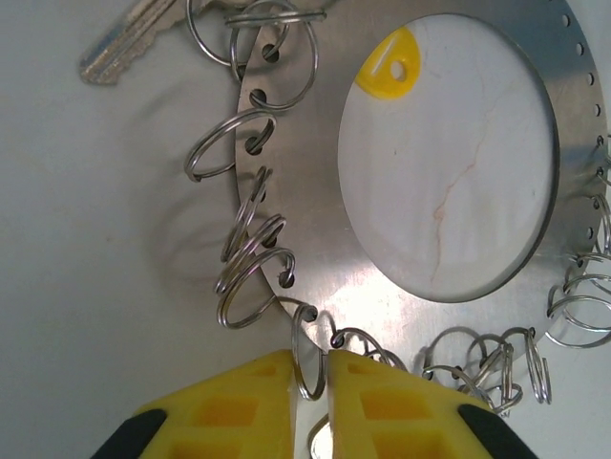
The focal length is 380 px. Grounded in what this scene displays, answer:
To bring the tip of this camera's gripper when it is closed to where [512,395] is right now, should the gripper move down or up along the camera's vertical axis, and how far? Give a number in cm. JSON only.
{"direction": "down", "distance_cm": 2.4}

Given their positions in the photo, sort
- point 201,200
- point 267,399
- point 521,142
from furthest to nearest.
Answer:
point 521,142, point 201,200, point 267,399

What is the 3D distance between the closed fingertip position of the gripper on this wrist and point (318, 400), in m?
0.016

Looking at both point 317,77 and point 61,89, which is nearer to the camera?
point 61,89

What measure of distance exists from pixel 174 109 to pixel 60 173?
2.8cm

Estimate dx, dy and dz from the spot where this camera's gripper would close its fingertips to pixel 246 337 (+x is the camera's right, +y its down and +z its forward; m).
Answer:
(-0.017, -0.008, 0.001)

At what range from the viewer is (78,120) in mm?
79

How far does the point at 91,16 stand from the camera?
79 millimetres

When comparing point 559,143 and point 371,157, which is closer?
point 371,157

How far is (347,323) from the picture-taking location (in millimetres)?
105

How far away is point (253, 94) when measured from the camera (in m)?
0.091

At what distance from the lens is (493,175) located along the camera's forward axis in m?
0.123

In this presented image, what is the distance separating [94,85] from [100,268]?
0.129 ft

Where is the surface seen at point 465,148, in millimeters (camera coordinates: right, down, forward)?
(50, -25, 118)

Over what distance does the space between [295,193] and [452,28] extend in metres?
0.073

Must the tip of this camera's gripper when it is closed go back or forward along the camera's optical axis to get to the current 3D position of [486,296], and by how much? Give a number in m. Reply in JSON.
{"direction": "forward", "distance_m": 0.030}

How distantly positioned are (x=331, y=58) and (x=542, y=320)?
4.59 inches

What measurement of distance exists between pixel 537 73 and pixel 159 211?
130 mm

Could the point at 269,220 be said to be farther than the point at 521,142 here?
No

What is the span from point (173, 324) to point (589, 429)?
16.7 cm

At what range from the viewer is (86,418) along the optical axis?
0.269 feet

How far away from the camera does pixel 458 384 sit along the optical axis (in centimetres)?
12.2

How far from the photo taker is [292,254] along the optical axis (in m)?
0.096

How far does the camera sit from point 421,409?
67 mm

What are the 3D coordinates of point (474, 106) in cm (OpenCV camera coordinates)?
(5.3, -3.9, 11.8)

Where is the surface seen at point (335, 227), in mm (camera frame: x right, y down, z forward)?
(8, -1, 102)

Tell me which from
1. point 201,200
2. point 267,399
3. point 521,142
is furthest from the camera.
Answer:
point 521,142
